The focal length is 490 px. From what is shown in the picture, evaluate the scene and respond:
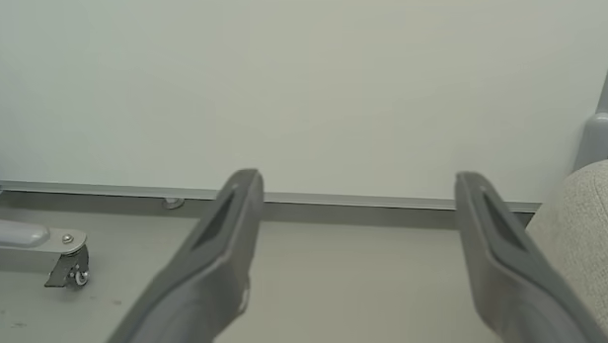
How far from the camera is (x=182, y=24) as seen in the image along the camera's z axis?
0.642 m

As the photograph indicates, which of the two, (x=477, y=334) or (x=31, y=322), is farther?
(x=31, y=322)

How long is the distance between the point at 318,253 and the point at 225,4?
400 mm

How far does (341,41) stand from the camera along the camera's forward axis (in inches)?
24.38

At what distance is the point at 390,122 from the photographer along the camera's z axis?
674 millimetres

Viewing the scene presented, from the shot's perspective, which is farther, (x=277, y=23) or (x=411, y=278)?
(x=411, y=278)

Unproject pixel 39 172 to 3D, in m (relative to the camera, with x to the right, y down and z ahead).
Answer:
(-0.439, 0.001, 0.836)

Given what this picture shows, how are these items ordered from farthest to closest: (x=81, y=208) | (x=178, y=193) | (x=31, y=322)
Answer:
(x=81, y=208), (x=178, y=193), (x=31, y=322)

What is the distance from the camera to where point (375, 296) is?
0.699 m

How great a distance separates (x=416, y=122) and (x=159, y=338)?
2.058ft

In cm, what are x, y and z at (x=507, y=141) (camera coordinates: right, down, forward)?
(28.9, -4.1, 66.2)

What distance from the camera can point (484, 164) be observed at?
69.0cm

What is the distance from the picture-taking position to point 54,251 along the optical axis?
0.726m

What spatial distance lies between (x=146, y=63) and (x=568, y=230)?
22.35 inches

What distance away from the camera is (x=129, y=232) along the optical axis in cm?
85.4

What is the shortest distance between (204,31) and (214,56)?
0.037m

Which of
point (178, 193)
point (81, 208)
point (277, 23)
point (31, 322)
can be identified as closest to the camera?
point (277, 23)

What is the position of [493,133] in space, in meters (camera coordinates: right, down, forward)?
(0.266, -0.052, 0.658)

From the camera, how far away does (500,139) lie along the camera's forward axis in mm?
662

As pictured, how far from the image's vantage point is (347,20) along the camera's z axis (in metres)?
0.602

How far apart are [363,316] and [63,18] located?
576 mm

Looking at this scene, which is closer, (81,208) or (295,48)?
(295,48)

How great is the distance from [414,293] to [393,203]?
0.141 m
